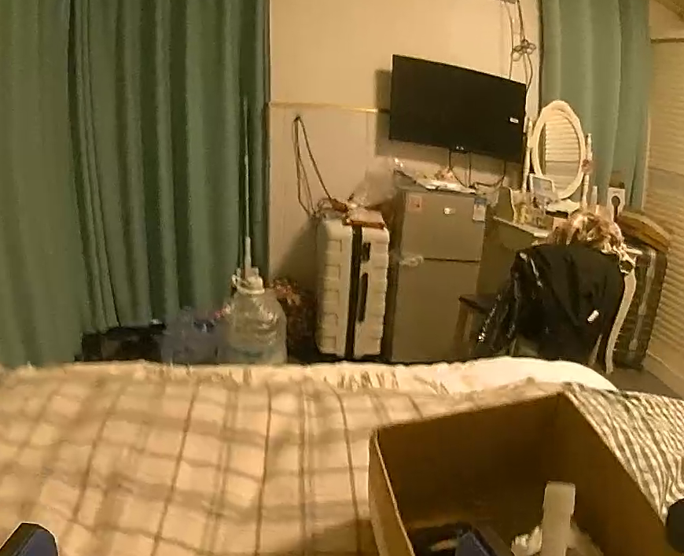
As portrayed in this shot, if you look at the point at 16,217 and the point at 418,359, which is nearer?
the point at 16,217

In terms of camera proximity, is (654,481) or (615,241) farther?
(615,241)

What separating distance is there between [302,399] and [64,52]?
216.6 centimetres

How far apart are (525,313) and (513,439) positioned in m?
1.17

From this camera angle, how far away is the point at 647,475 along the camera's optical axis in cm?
45.5

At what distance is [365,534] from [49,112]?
2.08 meters

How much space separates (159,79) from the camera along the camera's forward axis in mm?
2083

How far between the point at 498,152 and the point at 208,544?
2.42 m

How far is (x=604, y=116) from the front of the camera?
7.999 feet

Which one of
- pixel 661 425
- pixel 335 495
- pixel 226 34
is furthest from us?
pixel 226 34

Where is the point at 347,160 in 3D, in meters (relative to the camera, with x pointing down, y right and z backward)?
(-0.574, 0.038, -2.331)

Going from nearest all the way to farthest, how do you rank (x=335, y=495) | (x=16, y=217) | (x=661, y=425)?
(x=335, y=495) < (x=661, y=425) < (x=16, y=217)

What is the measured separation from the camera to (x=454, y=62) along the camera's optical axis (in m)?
2.29

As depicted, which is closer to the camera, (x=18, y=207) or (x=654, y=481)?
(x=654, y=481)

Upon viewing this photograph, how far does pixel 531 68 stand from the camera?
2376 mm

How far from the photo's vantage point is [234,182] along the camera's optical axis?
2.31 meters

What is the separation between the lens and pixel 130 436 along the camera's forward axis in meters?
0.46

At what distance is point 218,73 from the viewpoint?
2.16 m

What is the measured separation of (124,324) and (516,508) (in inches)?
90.65

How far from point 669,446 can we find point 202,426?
61.1 cm

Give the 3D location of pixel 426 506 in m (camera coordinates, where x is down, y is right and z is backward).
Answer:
(0.203, 0.084, -0.404)

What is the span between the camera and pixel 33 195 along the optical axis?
158.2 centimetres

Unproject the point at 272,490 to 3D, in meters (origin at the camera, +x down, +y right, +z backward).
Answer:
(0.206, -0.065, -0.438)
